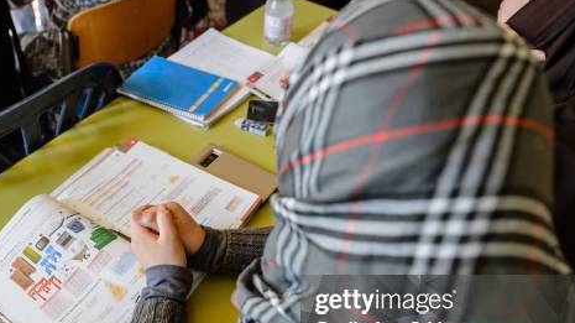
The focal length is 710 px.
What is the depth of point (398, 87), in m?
0.560
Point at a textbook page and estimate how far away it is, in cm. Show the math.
Location: (153, 186)
Opposite edges: (57, 188), (260, 198)
Size in pixels = sqrt((260 - 57)^2 + (198 - 188)^2) = 203 px
Real size ≈ 29.1 cm
Depth = focal length * real size / size in pixels = 710 * 29.1 / 203 = 101.8 cm
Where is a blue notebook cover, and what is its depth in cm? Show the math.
Location: (178, 88)
Opposite edges: (126, 79), (228, 95)
Size in pixels = sqrt((228 - 126)^2 + (95 - 79)^2) = 103 px
Real size ≈ 17.0 cm
Depth = focal length * real size / size in pixels = 710 * 17.0 / 103 = 117.2 cm
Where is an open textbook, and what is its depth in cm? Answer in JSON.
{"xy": [85, 258], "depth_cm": 91.6}
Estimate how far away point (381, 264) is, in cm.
58.6
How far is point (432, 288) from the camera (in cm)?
58.8
